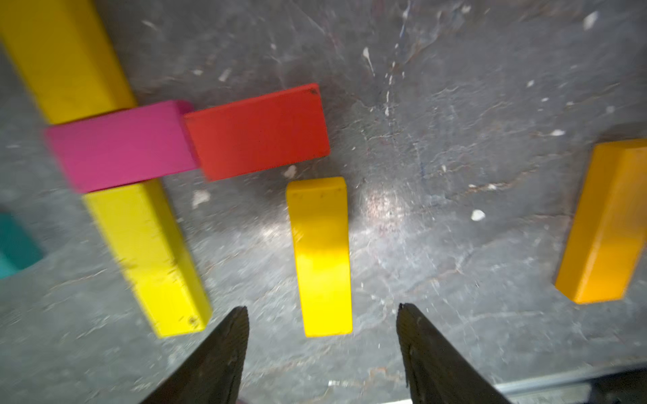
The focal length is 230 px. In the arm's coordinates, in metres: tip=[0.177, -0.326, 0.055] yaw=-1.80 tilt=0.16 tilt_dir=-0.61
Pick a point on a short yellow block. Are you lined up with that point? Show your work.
Short yellow block: at (320, 255)
Where the gripper would land: (319, 273)
Gap right in the picture ≈ 0.000 m
Gap up in the picture ≈ 0.011 m
Picture right, in the arm's axes = (cos(yaw), sin(yaw)) = (cos(-1.80), sin(-1.80)) = (-0.227, -0.974)
Picture up, in the arm's axes = (-sin(yaw), cos(yaw)) = (0.974, -0.227)
Move = gap right * picture right + gap up * picture up = 0.000 * (-0.227, -0.974) + 0.011 * (0.974, -0.227) = (0.011, -0.002) m
Goal = tip + move = (0.177, -0.326) + (0.011, -0.002) = (0.188, -0.328) m
Length of the move = sqrt(0.011^2 + (-0.002)^2) = 0.011 m
Lined up (within 0.02 m)? 0.011 < 0.02, so yes
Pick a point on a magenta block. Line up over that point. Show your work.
Magenta block: at (119, 146)
Where the gripper would land: (319, 273)
Gap right in the picture ≈ -0.088 m
Gap up in the picture ≈ 0.066 m
Picture right, in the arm's axes = (cos(yaw), sin(yaw)) = (cos(-1.80), sin(-1.80)) = (-0.227, -0.974)
Picture up, in the arm's axes = (-sin(yaw), cos(yaw)) = (0.974, -0.227)
Move = gap right * picture right + gap up * picture up = -0.088 * (-0.227, -0.974) + 0.066 * (0.974, -0.227) = (0.084, 0.071) m
Goal = tip + move = (0.177, -0.326) + (0.084, 0.071) = (0.261, -0.255) m
Length of the move = sqrt(0.084^2 + 0.071^2) = 0.110 m
Lined up to begin with (within 0.02 m)? 0.110 >= 0.02, so no
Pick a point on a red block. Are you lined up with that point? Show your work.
Red block: at (258, 131)
Where the gripper would land: (319, 273)
Gap right in the picture ≈ -0.027 m
Gap up in the picture ≈ 0.071 m
Picture right, in the arm's axes = (cos(yaw), sin(yaw)) = (cos(-1.80), sin(-1.80)) = (-0.227, -0.974)
Picture up, in the arm's axes = (-sin(yaw), cos(yaw)) = (0.974, -0.227)
Move = gap right * picture right + gap up * picture up = -0.027 * (-0.227, -0.974) + 0.071 * (0.974, -0.227) = (0.075, 0.010) m
Goal = tip + move = (0.177, -0.326) + (0.075, 0.010) = (0.252, -0.316) m
Length of the move = sqrt(0.075^2 + 0.010^2) = 0.076 m
Lined up (within 0.02 m)? 0.076 >= 0.02, so no
